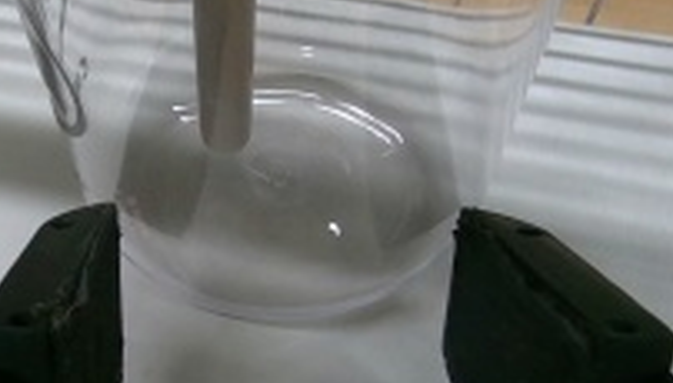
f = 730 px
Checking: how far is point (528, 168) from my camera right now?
14.9 cm.

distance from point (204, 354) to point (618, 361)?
6.8 cm.

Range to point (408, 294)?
12.2 cm.

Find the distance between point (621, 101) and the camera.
16.2 cm.

